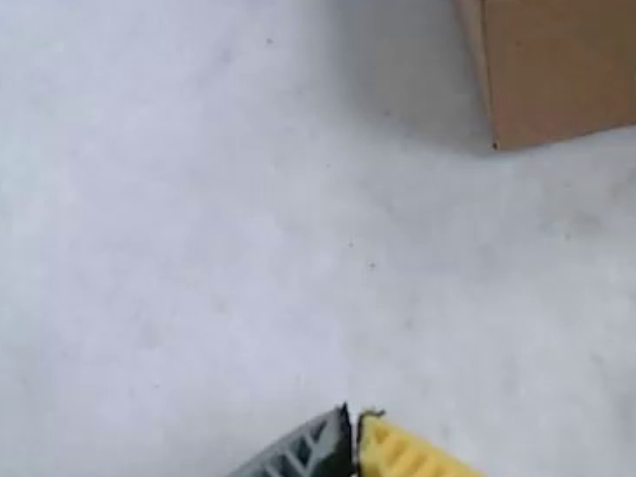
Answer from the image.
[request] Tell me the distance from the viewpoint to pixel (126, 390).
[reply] 19.3 cm.
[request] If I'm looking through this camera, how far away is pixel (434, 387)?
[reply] 17.5 cm.
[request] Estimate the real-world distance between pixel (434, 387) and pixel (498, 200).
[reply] 5.1 cm.
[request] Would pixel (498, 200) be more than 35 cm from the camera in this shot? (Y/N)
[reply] N.
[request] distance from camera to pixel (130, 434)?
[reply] 18.8 cm.
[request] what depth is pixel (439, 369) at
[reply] 17.7 cm.
